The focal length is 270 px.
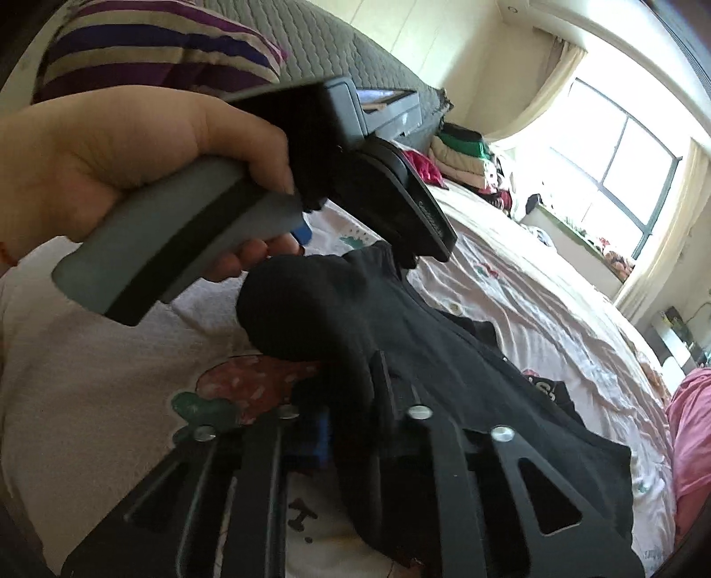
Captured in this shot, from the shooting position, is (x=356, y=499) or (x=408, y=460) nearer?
(x=408, y=460)

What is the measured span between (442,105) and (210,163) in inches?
78.14

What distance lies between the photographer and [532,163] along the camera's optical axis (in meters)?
2.009

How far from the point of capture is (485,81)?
1921 millimetres

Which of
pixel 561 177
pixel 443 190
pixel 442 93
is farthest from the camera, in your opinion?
pixel 561 177

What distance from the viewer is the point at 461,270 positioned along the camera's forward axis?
14.75 inches

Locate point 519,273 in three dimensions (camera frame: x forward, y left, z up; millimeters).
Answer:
(505, -354, 40)

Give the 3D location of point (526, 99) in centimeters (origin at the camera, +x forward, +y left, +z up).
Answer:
(172.3, -166.9, 184.8)

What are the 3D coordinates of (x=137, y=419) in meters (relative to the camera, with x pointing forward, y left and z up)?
(0.088, 0.102, -0.060)

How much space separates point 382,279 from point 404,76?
4.812 feet

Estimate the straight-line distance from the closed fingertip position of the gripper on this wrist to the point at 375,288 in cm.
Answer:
10.0

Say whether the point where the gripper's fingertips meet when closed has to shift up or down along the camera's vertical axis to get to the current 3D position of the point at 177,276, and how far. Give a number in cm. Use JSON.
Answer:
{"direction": "up", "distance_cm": 4.2}

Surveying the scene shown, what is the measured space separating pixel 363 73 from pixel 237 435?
1.287 m

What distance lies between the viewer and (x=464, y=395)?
0.561 ft

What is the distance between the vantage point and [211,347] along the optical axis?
0.460 feet

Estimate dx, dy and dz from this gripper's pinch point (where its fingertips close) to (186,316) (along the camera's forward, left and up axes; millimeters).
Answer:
(19, 106, 21)

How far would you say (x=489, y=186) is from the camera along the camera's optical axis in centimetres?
158.2

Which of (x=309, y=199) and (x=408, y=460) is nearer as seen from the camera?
(x=408, y=460)

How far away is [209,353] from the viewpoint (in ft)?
0.446

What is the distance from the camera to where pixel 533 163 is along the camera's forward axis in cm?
200.6

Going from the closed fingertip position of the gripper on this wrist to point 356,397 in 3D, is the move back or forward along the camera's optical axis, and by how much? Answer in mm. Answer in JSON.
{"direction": "back", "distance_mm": 39}

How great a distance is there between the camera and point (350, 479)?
0.330 feet

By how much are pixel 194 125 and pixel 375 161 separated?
74mm

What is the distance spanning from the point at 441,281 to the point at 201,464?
0.329m

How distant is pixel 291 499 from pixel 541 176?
311.5 centimetres

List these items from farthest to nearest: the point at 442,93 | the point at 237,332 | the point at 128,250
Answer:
the point at 442,93 → the point at 237,332 → the point at 128,250

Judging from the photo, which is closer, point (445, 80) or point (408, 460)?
point (408, 460)
